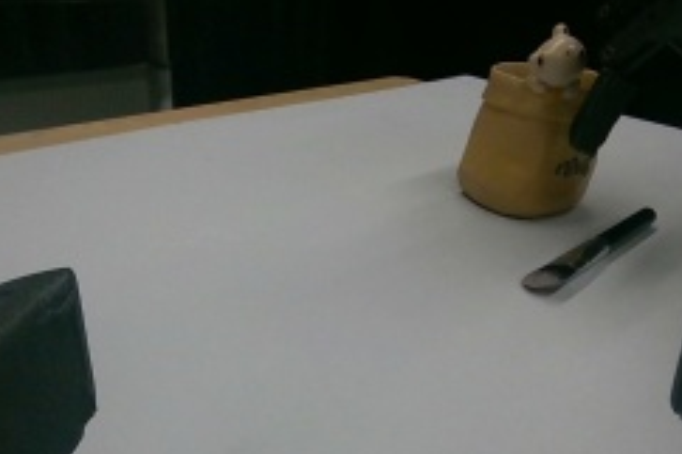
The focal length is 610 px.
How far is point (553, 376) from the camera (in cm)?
24.5
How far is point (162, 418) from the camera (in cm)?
20.7
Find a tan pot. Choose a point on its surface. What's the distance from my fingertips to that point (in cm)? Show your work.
Where the fingertips would meet: at (368, 289), depth ≈ 10.8 cm
Tan pot: at (525, 145), depth ≈ 35.4 cm
Forward = object depth - fingertip depth = 35.4 - 10.8 = 24.6 cm
Right of the fingertips ≈ 10.2 cm
Down from the fingertips ≈ -9.4 cm
Straight-line distance = √(forward² + right² + down²) = √(24.6² + 10.2² + (-9.4)²) = 28.2 cm
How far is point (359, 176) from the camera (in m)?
0.42
